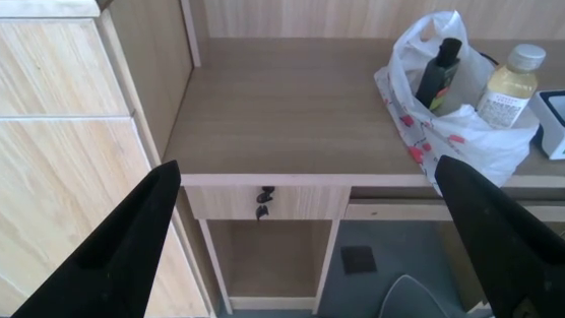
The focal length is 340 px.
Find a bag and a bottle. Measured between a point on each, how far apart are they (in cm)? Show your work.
Bag: pixel (454, 135), depth ~ 47.0 cm
Bottle: pixel (511, 86), depth ~ 46.7 cm
Gap in the image plane ~ 10.5 cm
Depth gap = 47.0 - 46.7 = 0.3 cm
Distance = sqrt(gap in the image plane**2 + depth gap**2) = sqrt(10.5**2 + 0.3**2) = 10.5 cm
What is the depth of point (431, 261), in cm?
113.2
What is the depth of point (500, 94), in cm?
47.7
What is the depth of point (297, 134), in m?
0.59
